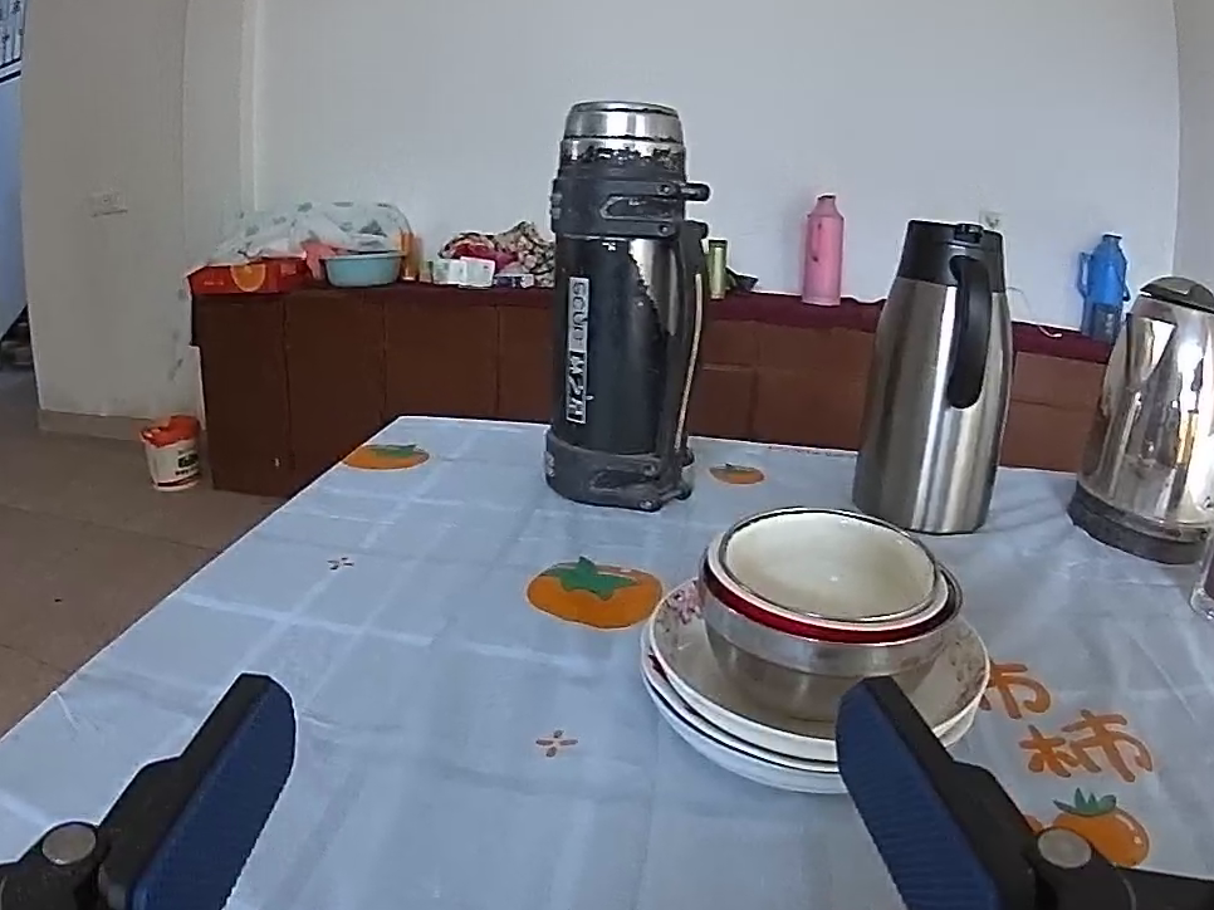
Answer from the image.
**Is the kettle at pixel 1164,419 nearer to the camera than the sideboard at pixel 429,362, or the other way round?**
The kettle is closer to the camera.

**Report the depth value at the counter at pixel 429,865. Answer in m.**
Its depth is about 0.283 meters.

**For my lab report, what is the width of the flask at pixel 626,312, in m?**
I'd say 0.117 meters.

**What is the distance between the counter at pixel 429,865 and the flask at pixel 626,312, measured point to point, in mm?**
The distance is about 438 millimeters.

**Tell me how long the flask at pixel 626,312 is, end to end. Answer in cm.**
around 33.2 centimeters

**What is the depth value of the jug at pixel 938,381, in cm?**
Somewhere near 57.3 centimeters.

